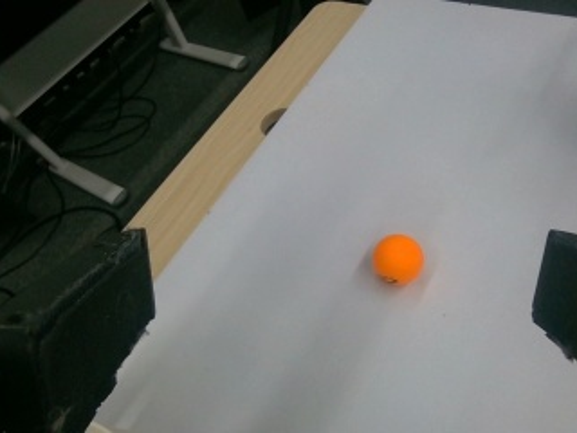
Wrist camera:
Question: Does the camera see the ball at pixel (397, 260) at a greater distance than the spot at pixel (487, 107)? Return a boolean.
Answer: false

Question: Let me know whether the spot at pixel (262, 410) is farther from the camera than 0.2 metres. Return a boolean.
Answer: true

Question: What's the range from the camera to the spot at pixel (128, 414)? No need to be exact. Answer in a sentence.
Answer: In camera coordinates, the spot at pixel (128, 414) has a depth of 0.32 metres.

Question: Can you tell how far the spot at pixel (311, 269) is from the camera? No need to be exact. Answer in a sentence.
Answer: From the lens, the spot at pixel (311, 269) is about 0.35 metres away.

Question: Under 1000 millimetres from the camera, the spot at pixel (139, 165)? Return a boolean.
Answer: false

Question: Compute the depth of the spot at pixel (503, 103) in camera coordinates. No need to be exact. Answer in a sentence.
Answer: The z-distance from the camera to the spot at pixel (503, 103) is 0.39 metres.

